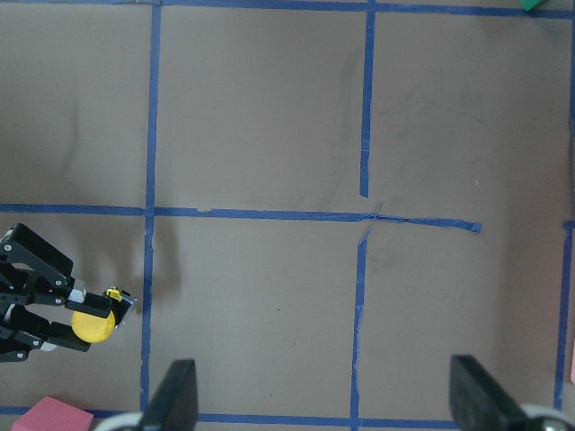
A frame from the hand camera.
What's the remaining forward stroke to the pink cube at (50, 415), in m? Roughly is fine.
0.27 meters
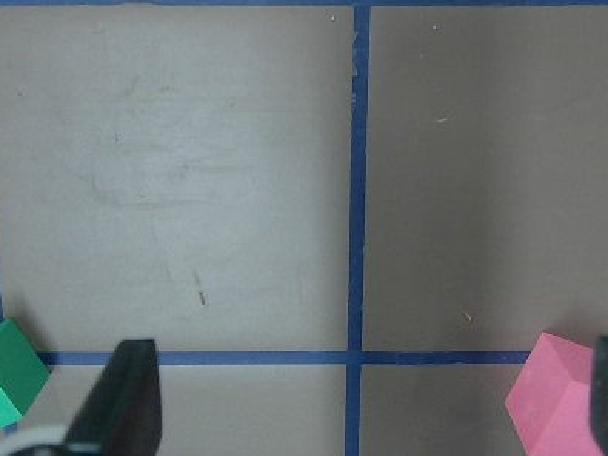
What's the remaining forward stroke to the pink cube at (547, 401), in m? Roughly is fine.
0.26 meters
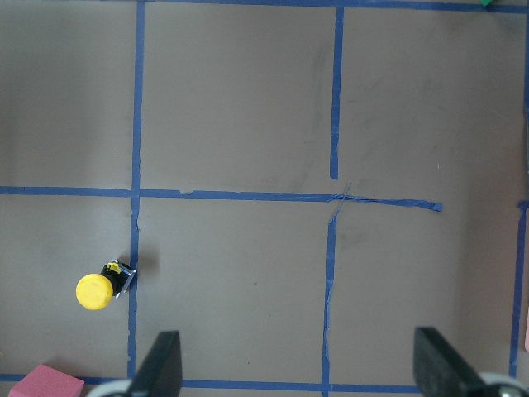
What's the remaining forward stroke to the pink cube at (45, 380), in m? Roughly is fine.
0.26 meters
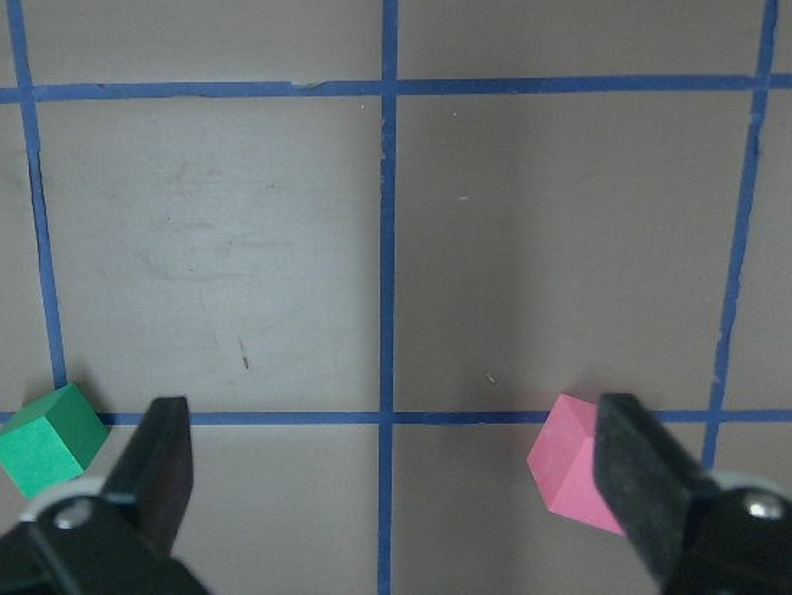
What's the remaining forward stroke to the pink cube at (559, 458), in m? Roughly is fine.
0.27 meters
